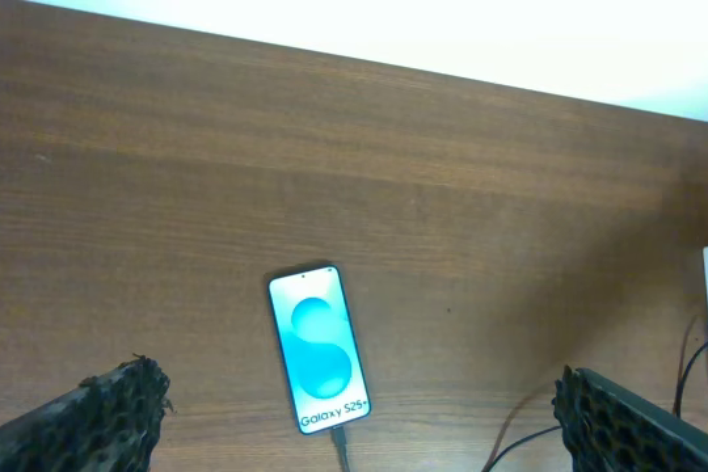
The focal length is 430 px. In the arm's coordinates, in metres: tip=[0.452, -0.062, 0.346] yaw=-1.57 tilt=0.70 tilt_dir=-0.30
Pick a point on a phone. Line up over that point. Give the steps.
Phone: pixel (325, 379)
Spot straight below the gripper: (283, 340)
Error right in the picture ≈ 0.043 m
Error up in the picture ≈ -0.038 m
Picture right, in the arm's axes = (cos(yaw), sin(yaw)) = (cos(-1.57), sin(-1.57)) = (0.001, -1.000)
Picture up, in the arm's axes = (-sin(yaw), cos(yaw)) = (1.000, 0.001)
Move = error right * picture right + error up * picture up = 0.043 * (0.001, -1.000) + (-0.038) * (1.000, 0.001) = (-0.038, -0.043) m
Target = tip + move = (0.452, -0.062) + (-0.038, -0.043) = (0.414, -0.105) m
Length of the move = sqrt((-0.038)^2 + (-0.043)^2) = 0.057 m
Lined up before moving (within 0.02 m)? 0.057 >= 0.02, so no
